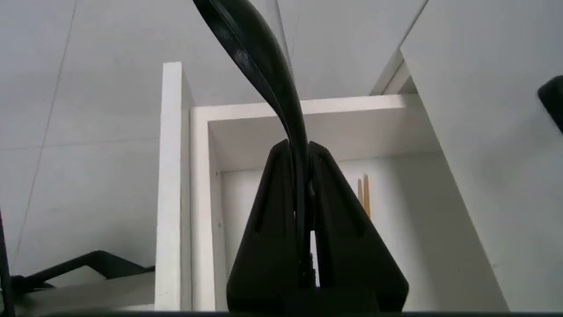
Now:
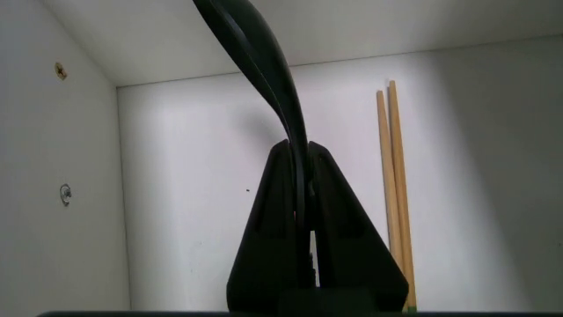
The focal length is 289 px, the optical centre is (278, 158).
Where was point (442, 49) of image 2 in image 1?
[396, 157]
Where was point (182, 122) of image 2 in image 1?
[256, 192]
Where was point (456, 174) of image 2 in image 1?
[398, 227]
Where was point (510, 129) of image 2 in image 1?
[431, 203]
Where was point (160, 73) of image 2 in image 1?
[246, 166]
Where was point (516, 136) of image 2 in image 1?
[434, 207]
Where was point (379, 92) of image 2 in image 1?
[359, 180]
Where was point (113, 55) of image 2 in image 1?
[229, 160]
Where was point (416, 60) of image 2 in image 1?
[380, 163]
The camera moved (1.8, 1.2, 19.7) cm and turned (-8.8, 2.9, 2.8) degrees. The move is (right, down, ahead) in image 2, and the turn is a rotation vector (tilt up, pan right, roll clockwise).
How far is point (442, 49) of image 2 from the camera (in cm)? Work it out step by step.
Match in image 1: (396, 157)
Lens distortion: small
Corrected for the turn = (396, 157) rotated by (8.8, -2.9, -2.8) degrees = (379, 107)
Shift in x = 379 − 442 = -63 px
Pixels from centre = 379 − 278 = 101 px
Depth = (focal length × move right − pixels from centre × move ahead) / shift = (289 × 1.8 − 101 × 19.7) / (-63) = (520.2 − 1989.7) / (-63) = -1469.5 / (-63) = 23.3 cm
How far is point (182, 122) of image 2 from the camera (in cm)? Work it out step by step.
Match in image 1: (256, 192)
Lens distortion: small
Corrected for the turn = (256, 192) rotated by (8.8, -2.9, -2.8) degrees = (242, 149)
Shift in x = 242 − 182 = 60 px
Pixels from centre = 242 − 278 = -36 px
Depth = (focal length × move right − pixels from centre × move ahead) / shift = (289 × 1.8 − (-36) × 19.7) / 60 = (520.2 − (-709.2)) / 60 = 1229.4 / 60 = 20.5 cm
